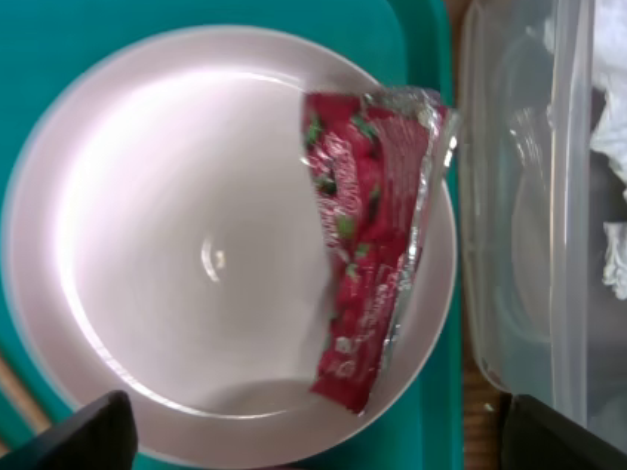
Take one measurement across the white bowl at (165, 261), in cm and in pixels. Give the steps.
Actual size: about 18.6 cm
Opposite edges: (103, 60), (343, 438)
Size in the image = sqrt((343 - 103)^2 + (438 - 60)^2) = 448 px
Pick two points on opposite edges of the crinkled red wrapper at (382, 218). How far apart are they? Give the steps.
Actual size: about 10.8 cm
Opposite edges: (378, 90), (387, 360)
Size in the image = sqrt((387 - 378)^2 + (360 - 90)^2) = 270 px
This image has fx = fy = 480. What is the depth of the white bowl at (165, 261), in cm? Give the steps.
Distance = focal length * actual size / size in the image = 480 * 18.6 / 448 = 19.9 cm
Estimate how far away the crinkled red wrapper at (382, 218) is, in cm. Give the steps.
Distance = focal length * actual size / size in the image = 480 * 10.8 / 270 = 19.2 cm
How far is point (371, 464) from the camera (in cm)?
23.7
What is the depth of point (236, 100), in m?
0.201
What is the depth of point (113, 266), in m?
0.214
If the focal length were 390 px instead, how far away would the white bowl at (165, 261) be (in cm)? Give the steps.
Distance = focal length * actual size / size in the image = 390 * 18.6 / 448 = 16.2 cm
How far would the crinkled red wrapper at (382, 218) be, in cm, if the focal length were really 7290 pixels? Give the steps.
Distance = focal length * actual size / size in the image = 7290 * 10.8 / 270 = 291.6 cm
